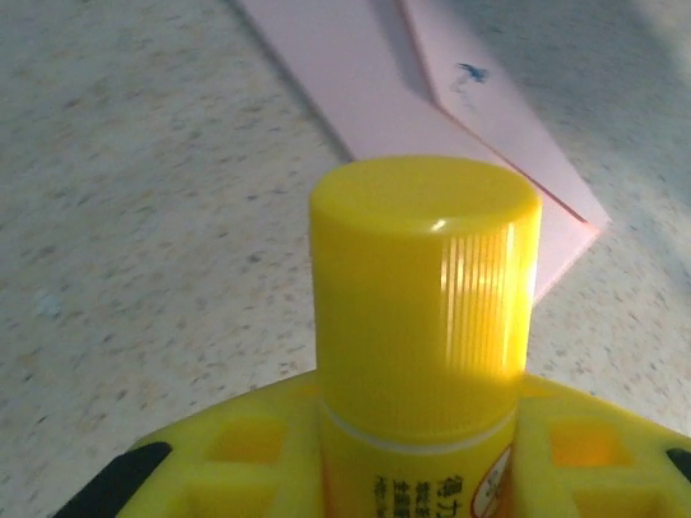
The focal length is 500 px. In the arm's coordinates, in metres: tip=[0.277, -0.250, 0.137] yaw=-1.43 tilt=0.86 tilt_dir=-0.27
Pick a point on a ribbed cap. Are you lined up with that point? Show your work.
Ribbed cap: pixel (421, 287)
Where the gripper would land, going straight down: (289, 375)
Error right in the picture: about -0.022 m, after correcting for the viewing angle (in raw pixels, the point is right of the landing spot)
Error up in the picture: about 0.012 m
Picture right, in the arm's axes = (cos(yaw), sin(yaw)) = (cos(-1.43), sin(-1.43)) = (0.140, -0.990)
Picture up, in the arm's axes = (-sin(yaw), cos(yaw)) = (0.990, 0.140)
Move = error right * picture right + error up * picture up = -0.022 * (0.140, -0.990) + 0.012 * (0.990, 0.140) = (0.009, 0.023) m
Target = tip + move = (0.277, -0.250) + (0.009, 0.023) = (0.286, -0.227) m
Distance to move = sqrt(0.009^2 + 0.023^2) = 0.025 m
Lined up (within 0.02 m)? 0.025 >= 0.02, so no
